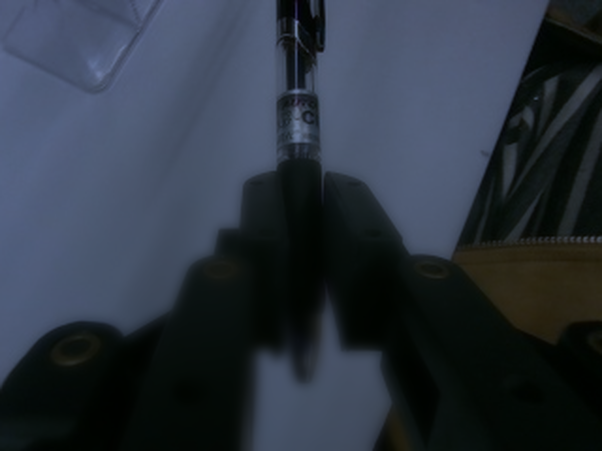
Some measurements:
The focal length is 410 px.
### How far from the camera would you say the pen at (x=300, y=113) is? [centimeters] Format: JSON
{"value_cm": 9.8}

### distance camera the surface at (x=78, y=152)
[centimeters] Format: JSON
{"value_cm": 19.5}

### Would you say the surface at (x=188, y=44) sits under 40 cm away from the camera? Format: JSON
{"value": true}

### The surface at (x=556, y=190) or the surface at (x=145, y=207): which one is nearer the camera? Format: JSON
{"value": "surface at (x=145, y=207)"}

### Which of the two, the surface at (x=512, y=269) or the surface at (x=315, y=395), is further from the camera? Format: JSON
{"value": "surface at (x=512, y=269)"}

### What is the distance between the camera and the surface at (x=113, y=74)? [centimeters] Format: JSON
{"value_cm": 20.5}

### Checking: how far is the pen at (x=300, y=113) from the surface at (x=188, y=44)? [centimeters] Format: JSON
{"value_cm": 14.8}

